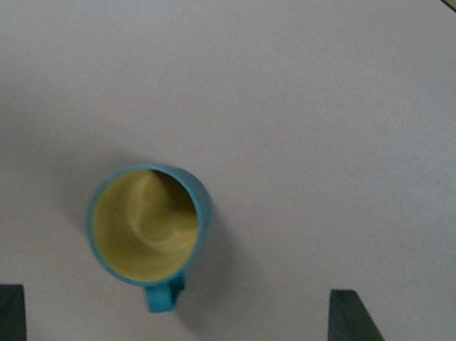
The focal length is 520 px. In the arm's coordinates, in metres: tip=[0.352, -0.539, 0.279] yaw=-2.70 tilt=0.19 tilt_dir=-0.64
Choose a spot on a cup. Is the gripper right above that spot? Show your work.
Cup: at (150, 225)
Spot straight below the gripper: (229, 218)
Offset right in the picture ~ -0.066 m
Offset up in the picture ~ -0.003 m
Picture right, in the arm's axes = (cos(yaw), sin(yaw)) = (cos(-2.70), sin(-2.70)) = (-0.904, -0.427)
Picture up, in the arm's axes = (-sin(yaw), cos(yaw)) = (0.427, -0.904)
Move = offset right * picture right + offset up * picture up = -0.066 * (-0.904, -0.427) + (-0.003) * (0.427, -0.904) = (0.058, 0.031) m
Target = tip + move = (0.352, -0.539) + (0.058, 0.031) = (0.410, -0.508) m
Length of the move = sqrt(0.058**2 + 0.031**2) = 0.066 m
Lined up (within 0.02 m)? 0.066 >= 0.02, so no
